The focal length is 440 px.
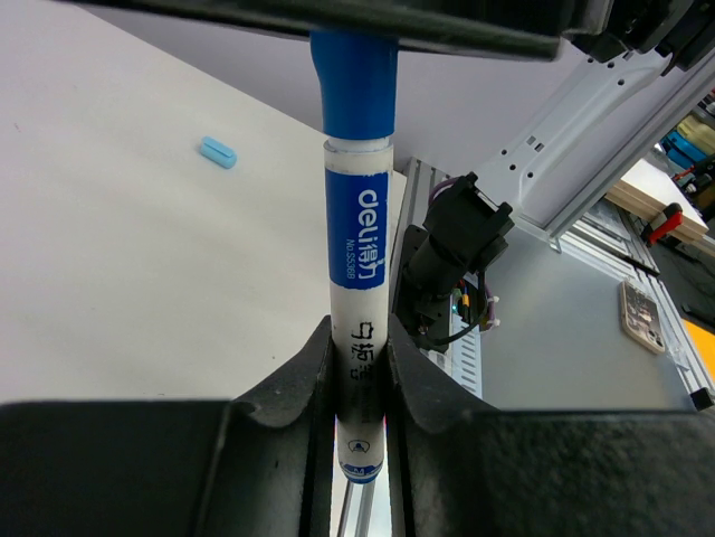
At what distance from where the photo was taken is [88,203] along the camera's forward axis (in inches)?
16.43

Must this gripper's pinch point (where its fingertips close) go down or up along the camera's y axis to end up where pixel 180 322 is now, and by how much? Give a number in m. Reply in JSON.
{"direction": "down", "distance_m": 0.027}

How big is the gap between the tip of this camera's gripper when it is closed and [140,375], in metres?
0.26

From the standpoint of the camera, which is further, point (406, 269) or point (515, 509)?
point (406, 269)

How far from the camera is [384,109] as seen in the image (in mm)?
85

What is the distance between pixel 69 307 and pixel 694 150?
4708mm

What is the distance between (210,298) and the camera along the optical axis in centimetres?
40.8

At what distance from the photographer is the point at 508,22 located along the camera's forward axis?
69mm

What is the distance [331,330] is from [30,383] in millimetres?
291

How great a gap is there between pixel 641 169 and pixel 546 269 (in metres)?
0.60

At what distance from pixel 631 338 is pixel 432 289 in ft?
1.30

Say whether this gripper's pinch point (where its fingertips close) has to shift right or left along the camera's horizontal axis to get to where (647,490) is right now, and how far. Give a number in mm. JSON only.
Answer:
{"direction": "right", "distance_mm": 22}

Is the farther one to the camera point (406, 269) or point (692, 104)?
point (692, 104)

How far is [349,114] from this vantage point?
8.3 centimetres

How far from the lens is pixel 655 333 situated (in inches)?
28.06

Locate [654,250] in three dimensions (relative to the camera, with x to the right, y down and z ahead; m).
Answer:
(0.753, -0.053, 1.125)

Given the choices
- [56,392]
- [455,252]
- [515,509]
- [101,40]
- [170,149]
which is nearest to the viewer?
[515,509]

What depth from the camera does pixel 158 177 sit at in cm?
48.0

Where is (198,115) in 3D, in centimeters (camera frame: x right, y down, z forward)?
(-22.3, -20.8, 58.5)

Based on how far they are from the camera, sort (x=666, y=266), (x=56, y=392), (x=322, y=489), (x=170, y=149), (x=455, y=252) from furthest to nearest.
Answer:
1. (x=666, y=266)
2. (x=170, y=149)
3. (x=455, y=252)
4. (x=56, y=392)
5. (x=322, y=489)

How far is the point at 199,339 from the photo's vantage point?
377 millimetres

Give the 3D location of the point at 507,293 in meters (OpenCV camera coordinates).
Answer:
(0.206, 0.033, 0.627)

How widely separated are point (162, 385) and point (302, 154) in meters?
0.40

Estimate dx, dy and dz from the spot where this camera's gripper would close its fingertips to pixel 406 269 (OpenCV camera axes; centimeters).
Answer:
(5.3, -2.0, 38.4)

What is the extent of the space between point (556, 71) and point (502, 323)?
0.40 m

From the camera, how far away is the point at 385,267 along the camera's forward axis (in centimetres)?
10.6

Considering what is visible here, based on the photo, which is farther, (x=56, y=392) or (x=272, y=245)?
(x=272, y=245)
